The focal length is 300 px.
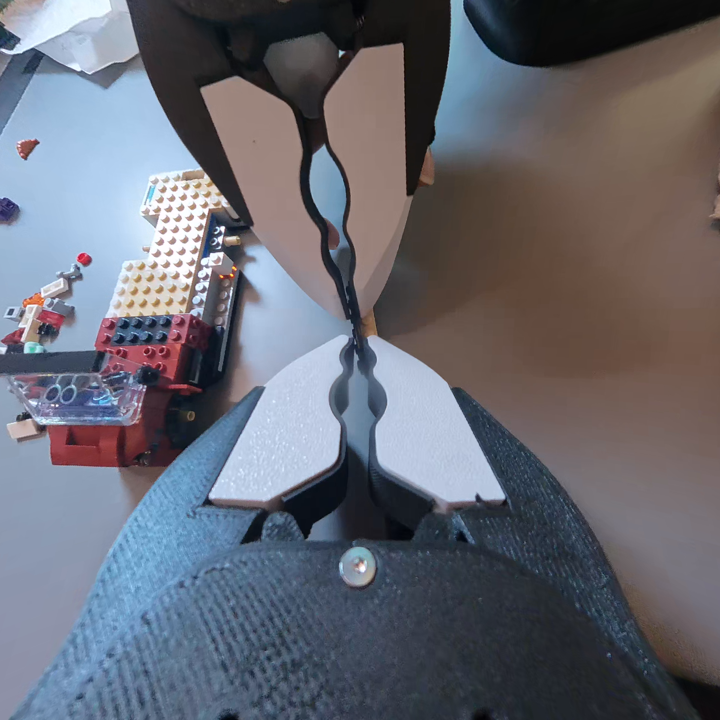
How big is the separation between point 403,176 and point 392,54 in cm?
3.2

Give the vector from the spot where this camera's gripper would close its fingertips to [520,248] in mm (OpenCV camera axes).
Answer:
(85, -50, 16)

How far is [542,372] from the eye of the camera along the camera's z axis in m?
0.14

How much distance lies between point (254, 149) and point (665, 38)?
27.0 centimetres

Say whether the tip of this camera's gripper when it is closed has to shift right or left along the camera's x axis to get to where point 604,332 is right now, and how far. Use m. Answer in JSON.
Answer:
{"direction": "right", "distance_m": 0.113}

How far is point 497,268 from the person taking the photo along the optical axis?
0.16 meters

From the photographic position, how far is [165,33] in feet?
0.28

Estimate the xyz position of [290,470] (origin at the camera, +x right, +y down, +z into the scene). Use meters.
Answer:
(-0.016, 0.025, 0.070)

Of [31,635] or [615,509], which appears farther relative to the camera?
[31,635]

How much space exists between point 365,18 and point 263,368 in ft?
0.46

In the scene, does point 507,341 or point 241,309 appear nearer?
point 507,341

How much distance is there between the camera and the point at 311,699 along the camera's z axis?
38 millimetres

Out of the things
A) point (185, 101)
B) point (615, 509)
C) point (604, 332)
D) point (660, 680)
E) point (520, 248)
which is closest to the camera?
point (660, 680)

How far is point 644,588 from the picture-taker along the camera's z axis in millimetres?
109

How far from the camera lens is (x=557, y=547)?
0.06 meters

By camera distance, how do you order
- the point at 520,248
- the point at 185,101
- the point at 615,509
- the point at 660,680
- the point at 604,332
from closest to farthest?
the point at 660,680 → the point at 185,101 → the point at 615,509 → the point at 604,332 → the point at 520,248

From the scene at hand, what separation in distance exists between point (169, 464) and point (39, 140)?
0.34m

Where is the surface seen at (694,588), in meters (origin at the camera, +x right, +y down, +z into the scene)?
(0.119, 0.081, 0.107)

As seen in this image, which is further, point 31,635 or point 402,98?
point 31,635

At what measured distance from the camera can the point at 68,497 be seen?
158 millimetres

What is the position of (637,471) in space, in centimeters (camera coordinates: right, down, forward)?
(11.1, 4.5, 12.1)

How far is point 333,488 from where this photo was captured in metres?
0.07

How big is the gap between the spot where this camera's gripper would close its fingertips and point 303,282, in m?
0.04

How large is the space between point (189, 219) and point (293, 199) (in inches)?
4.18

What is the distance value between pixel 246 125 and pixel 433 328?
11.1cm

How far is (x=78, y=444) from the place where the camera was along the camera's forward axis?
0.13 metres

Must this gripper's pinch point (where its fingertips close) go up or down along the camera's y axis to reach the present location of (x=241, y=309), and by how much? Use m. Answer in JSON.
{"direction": "up", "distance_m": 0.021}
